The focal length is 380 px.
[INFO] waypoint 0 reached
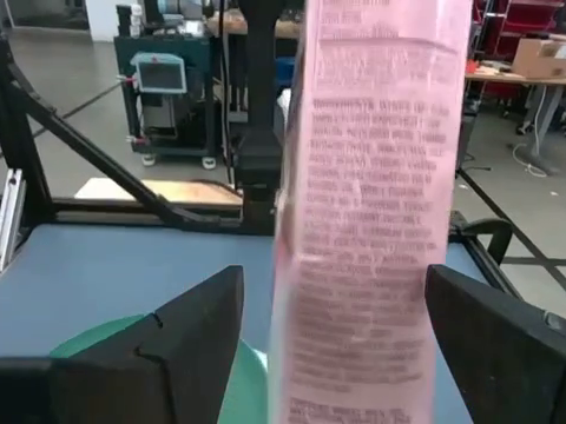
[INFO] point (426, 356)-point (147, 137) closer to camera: Point (426, 356)
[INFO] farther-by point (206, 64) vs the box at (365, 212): 255 centimeters
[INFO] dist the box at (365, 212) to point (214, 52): 288 centimeters
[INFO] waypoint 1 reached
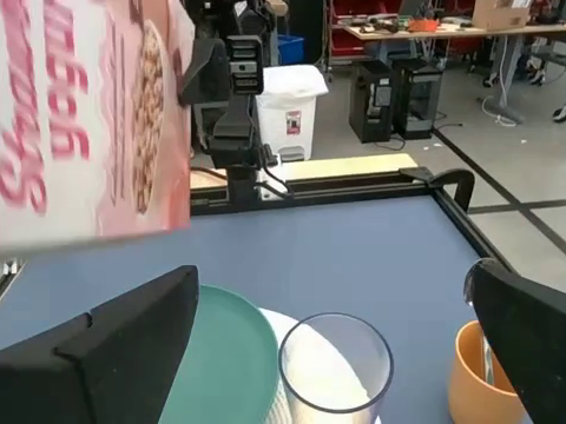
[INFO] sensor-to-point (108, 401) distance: 7 centimeters
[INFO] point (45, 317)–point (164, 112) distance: 40 centimeters
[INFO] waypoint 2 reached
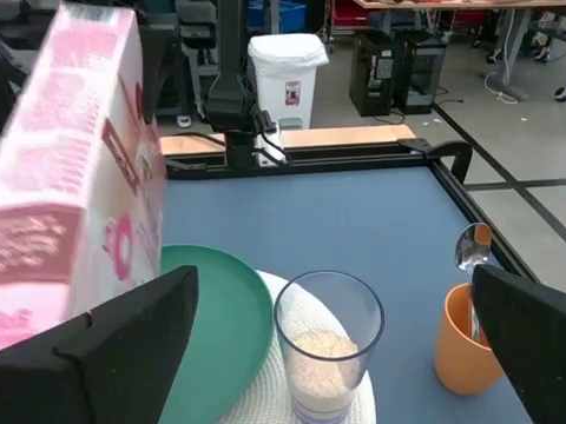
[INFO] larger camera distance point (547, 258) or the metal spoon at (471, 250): Point (547, 258)
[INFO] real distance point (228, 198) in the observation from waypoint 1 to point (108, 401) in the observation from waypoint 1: 66 centimeters
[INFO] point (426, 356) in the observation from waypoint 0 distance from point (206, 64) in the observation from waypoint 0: 283 centimeters
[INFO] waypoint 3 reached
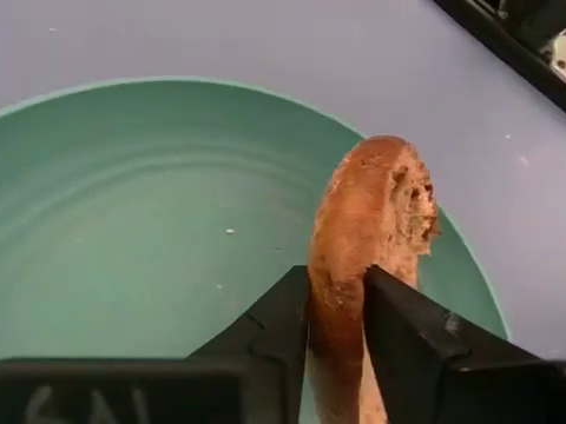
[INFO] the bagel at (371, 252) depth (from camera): 9 centimeters
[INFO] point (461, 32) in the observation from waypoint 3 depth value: 32 centimeters
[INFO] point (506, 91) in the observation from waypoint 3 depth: 31 centimeters
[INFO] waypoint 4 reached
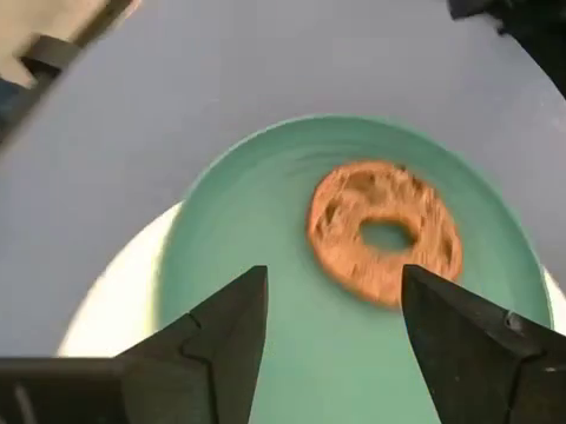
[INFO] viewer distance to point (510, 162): 32 centimeters
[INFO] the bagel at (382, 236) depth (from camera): 26 centimeters
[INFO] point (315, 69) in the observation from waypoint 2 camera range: 240 centimeters
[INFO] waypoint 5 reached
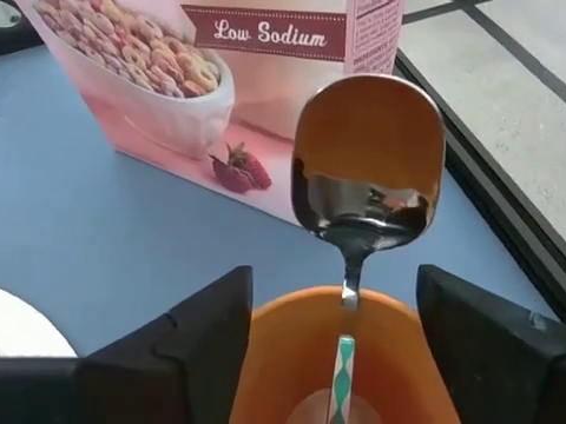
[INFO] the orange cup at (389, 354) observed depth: 12 centimeters
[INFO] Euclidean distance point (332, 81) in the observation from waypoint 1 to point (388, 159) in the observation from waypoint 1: 377 centimeters
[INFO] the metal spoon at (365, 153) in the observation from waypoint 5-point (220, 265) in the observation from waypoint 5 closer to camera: The metal spoon at (365, 153) in the observation from waypoint 5
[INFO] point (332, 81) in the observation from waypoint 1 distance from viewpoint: 434 centimeters
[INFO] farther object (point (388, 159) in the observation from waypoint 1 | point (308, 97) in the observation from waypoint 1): Point (308, 97) in the observation from waypoint 1
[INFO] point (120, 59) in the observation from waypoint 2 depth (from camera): 25 centimeters
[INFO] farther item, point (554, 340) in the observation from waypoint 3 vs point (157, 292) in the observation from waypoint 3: Point (554, 340) in the observation from waypoint 3
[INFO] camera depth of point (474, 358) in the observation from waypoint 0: 8 centimeters
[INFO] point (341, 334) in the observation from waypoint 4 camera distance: 25 centimeters
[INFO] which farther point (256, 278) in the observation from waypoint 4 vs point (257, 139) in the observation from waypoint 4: Point (257, 139) in the observation from waypoint 4
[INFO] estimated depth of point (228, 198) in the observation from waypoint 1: 72 centimeters
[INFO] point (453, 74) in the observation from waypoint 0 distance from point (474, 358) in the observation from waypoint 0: 8 centimeters
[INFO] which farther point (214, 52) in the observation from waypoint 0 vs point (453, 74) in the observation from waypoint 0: Point (214, 52) in the observation from waypoint 0
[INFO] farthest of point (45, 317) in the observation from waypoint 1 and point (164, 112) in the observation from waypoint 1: Point (45, 317) in the observation from waypoint 1
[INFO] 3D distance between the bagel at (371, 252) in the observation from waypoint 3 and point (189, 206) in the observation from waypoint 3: 9 centimeters
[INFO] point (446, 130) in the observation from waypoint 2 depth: 271 centimeters
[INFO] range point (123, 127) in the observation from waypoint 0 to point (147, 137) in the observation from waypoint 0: 52 centimeters
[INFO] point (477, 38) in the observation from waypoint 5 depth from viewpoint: 162 centimeters
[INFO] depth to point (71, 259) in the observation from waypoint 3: 14 centimeters
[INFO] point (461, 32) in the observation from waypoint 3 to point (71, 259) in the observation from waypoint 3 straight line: 34 centimeters
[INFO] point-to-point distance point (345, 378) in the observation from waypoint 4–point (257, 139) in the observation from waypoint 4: 17 centimeters
